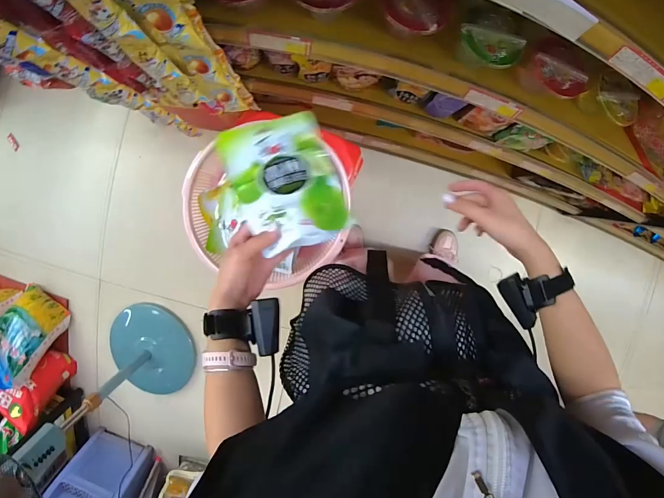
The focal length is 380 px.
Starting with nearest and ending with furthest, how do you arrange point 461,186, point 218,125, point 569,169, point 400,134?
point 461,186 → point 569,169 → point 218,125 → point 400,134

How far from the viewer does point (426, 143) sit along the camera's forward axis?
1066 mm

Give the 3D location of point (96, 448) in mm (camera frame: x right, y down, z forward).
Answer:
(-952, 773, 1132)

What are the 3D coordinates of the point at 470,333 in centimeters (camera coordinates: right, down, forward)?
(15.3, 9.2, 38.9)

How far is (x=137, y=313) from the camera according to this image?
1.430 m

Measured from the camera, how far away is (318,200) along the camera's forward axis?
1.506 feet

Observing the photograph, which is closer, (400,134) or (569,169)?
(569,169)

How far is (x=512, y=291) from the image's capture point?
0.421 meters

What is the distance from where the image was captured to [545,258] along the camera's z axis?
37.8 cm

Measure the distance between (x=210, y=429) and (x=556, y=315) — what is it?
409mm

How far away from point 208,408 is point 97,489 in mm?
1120

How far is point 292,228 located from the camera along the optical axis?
1.478 ft

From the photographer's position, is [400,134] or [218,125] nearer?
[218,125]

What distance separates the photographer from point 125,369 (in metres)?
1.082

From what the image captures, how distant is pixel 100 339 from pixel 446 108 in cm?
145.7

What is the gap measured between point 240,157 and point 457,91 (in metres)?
0.340

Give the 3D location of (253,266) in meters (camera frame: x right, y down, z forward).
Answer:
(-0.094, 0.020, 0.445)

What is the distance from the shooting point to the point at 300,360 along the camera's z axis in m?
0.439

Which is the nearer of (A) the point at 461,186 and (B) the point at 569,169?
(A) the point at 461,186

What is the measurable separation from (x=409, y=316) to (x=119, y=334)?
1411mm

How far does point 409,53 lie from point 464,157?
2.069 feet

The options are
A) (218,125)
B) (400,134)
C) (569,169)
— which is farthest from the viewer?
(400,134)

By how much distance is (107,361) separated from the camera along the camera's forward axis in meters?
1.322
